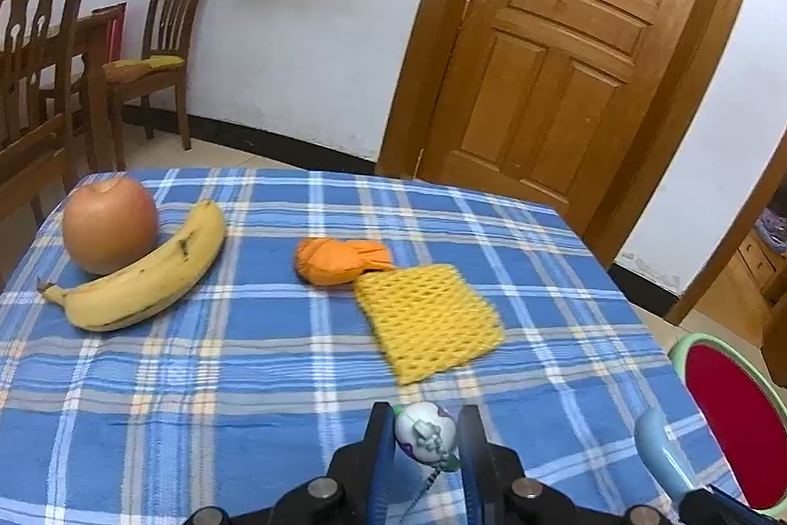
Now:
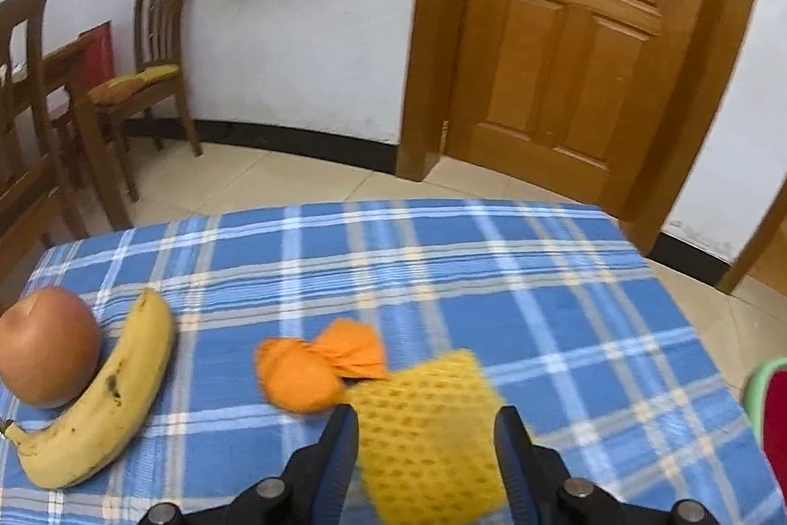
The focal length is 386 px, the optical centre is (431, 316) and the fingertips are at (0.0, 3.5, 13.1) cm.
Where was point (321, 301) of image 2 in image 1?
[340, 230]
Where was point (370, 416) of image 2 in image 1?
[379, 290]
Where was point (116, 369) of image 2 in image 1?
[187, 236]
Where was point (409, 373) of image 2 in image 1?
[408, 270]
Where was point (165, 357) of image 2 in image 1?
[219, 245]
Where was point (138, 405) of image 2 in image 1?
[199, 267]
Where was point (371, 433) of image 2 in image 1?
[379, 299]
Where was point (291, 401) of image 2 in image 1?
[321, 279]
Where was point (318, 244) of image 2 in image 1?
[337, 197]
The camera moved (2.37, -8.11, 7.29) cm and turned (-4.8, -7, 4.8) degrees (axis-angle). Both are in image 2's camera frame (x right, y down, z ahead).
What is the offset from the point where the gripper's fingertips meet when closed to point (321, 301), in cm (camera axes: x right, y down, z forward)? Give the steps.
Same point in image 1: (340, 230)
Lens distortion: small
With the camera's turn undone = (340, 230) rotated by (4.8, 7, -4.8) degrees = (379, 204)
Shift in y = 204 − 301 = -97 px
Pixels from centre = 204 − 316 = -112 px
Depth = (focal length × move down − pixels from centre × move ahead) ÷ shift = (386 × (-8.11) − (-112) × 7.29) ÷ (-97) = (-3130.46 − (-816.48)) ÷ (-97) = -2313.98 ÷ (-97) = 23.9 cm
Right of the camera = (x − centre x) × depth ÷ focal length = (321 − 431) × 23.9 ÷ 386 = -6.8 cm
Down from the camera = (y − centre y) × depth ÷ focal length = (301 − 316) × 23.9 ÷ 386 = -0.9 cm
From the fingertips = (right, down, depth) − fingertips = (-6.8, -0.9, 23.9) − (0.0, 3.5, 13.1) = (-6.8, -4.4, 10.8) cm
Between the fingers? no
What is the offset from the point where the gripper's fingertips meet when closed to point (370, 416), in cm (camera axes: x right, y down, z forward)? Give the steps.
Same point in image 1: (379, 290)
Lens distortion: small
With the camera's turn undone = (379, 290) rotated by (4.8, 7, -4.8) degrees = (423, 260)
Shift in y = 260 − 416 = -156 px
Pixels from centre = 260 − 316 = -56 px
Depth = (focal length × move down − pixels from centre × move ahead) ÷ shift = (386 × (-8.11) − (-56) × 7.29) ÷ (-156) = (-3130.46 − (-408.24)) ÷ (-156) = -2722.22 ÷ (-156) = 17.5 cm
Right of the camera = (x − centre x) × depth ÷ focal length = (370 − 431) × 17.5 ÷ 386 = -2.8 cm
Down from the camera = (y − centre y) × depth ÷ focal length = (416 − 316) × 17.5 ÷ 386 = 4.5 cm
From the fingertips = (right, down, depth) − fingertips = (-2.8, 4.5, 17.5) − (0.0, 3.5, 13.1) = (-2.8, 1.0, 4.4) cm
Between the fingers? no
